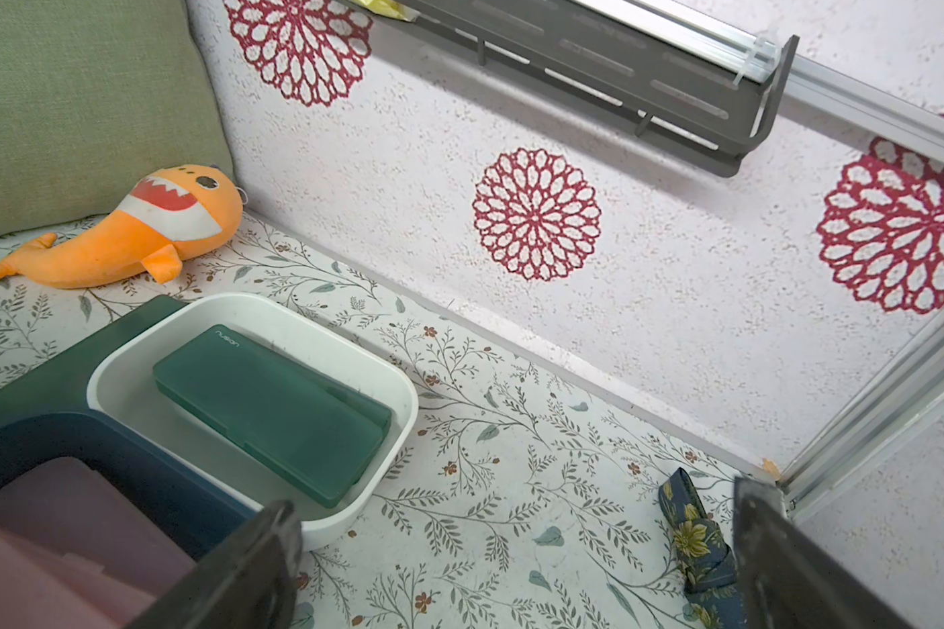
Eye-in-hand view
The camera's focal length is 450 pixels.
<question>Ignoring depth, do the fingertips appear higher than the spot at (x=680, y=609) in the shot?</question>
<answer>yes</answer>
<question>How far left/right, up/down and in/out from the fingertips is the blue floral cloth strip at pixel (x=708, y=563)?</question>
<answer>17.9 cm to the right, 33.5 cm down, 20.6 cm forward</answer>
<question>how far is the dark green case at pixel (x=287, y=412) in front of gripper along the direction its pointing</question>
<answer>24.4 cm</answer>
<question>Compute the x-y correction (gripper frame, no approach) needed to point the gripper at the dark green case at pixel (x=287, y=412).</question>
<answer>20.9 cm to the left, 19.8 cm down</answer>
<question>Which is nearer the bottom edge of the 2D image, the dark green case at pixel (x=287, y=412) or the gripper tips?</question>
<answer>the gripper tips</answer>
